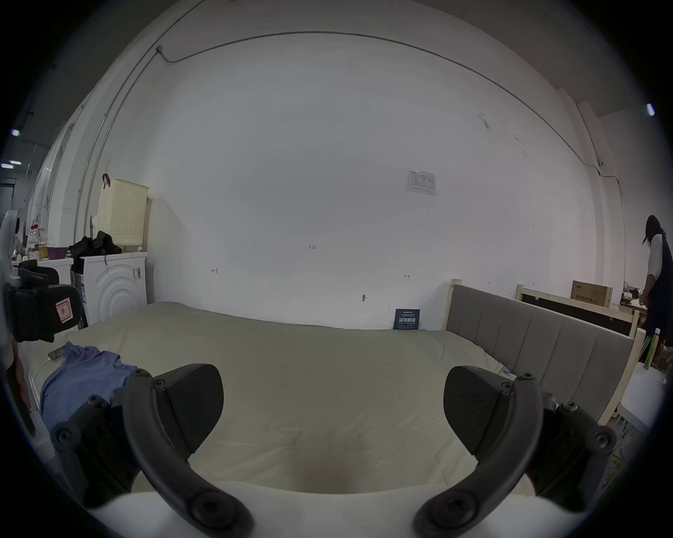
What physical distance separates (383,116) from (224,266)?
4.950 ft

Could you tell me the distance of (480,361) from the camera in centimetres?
66.2

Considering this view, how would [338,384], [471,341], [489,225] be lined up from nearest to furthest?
[338,384] < [471,341] < [489,225]

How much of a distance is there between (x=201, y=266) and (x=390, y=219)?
1.28 m

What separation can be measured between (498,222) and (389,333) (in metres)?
1.26

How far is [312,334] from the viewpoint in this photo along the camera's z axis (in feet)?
3.35

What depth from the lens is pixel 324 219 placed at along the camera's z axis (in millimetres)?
1167

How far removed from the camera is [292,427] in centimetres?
38.6

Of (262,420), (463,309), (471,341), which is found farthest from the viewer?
(463,309)

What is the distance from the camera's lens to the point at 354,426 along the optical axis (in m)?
0.41

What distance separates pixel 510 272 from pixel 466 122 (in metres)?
1.35

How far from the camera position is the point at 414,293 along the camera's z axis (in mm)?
1233

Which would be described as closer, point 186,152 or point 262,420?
point 262,420

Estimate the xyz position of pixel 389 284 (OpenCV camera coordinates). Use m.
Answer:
(0.332, 0.096, 1.220)

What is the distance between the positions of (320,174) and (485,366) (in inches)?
52.66

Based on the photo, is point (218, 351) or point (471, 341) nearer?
point (218, 351)

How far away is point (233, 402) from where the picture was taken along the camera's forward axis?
426 millimetres

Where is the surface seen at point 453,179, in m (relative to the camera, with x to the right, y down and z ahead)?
(0.844, -0.651, 1.189)

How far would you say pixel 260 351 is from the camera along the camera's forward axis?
0.76 m

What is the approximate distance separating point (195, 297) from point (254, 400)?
104.0 cm

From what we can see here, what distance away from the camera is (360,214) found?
117.7cm

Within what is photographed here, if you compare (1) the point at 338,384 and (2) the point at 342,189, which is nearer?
(1) the point at 338,384

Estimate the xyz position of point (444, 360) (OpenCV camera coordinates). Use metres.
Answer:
(0.477, 0.404, 0.739)
